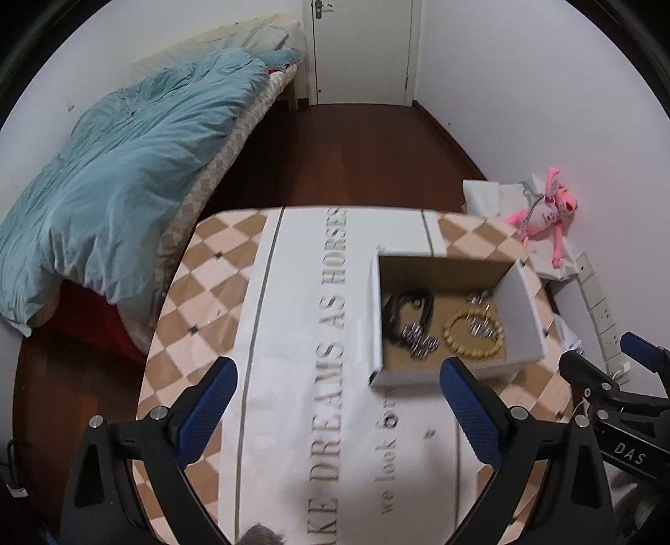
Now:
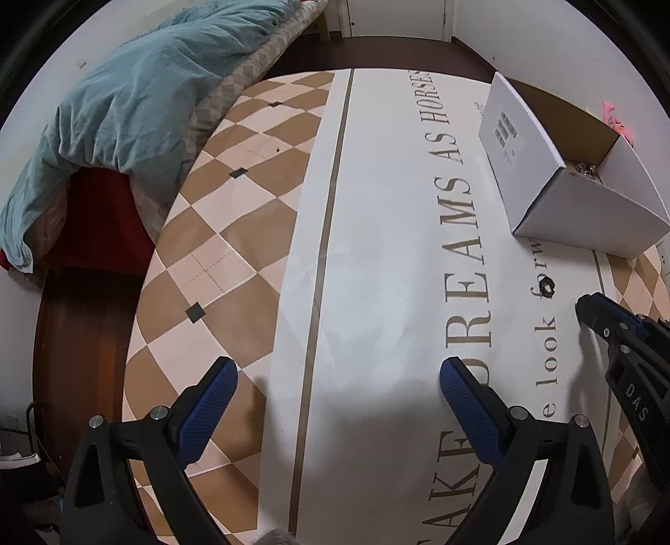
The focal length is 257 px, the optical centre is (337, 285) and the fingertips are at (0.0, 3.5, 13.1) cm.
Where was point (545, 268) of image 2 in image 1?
[393, 406]
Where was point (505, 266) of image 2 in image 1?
[357, 410]
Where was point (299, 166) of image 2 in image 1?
[231, 331]
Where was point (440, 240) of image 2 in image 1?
[313, 394]
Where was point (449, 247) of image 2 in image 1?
[318, 399]
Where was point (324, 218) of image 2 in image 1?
[245, 376]
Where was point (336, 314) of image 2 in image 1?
[252, 434]
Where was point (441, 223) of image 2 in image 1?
[315, 383]
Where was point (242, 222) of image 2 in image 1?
[199, 371]
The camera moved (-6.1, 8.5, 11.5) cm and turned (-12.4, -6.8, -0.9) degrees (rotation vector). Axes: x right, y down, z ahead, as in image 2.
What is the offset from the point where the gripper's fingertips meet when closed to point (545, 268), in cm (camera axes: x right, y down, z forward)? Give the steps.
Same point in image 1: (393, 406)
Lens distortion: too large to triangulate
Estimated depth: about 13.7 cm
Right of the camera: about 14.6 cm
Down from the camera: about -1.2 cm
From the fingertips = (right, down, depth) - fingertips = (14.6, -1.2, 13.7) - (0.0, 3.5, 13.1) = (14.6, -4.7, 0.6) cm
Is that point where the fingertips would close? no
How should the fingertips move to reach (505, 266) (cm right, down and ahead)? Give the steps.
Same point in image 1: (357, 410)
Lens distortion: too large to triangulate
Estimated depth: about 14.1 cm
Right of the camera: about 10.9 cm
Down from the camera: about -1.2 cm
From the fingertips = (right, down, depth) - fingertips = (10.9, -1.2, 14.1) - (0.0, 3.5, 13.1) = (10.9, -4.7, 1.0) cm
Is that point where the fingertips would close? no
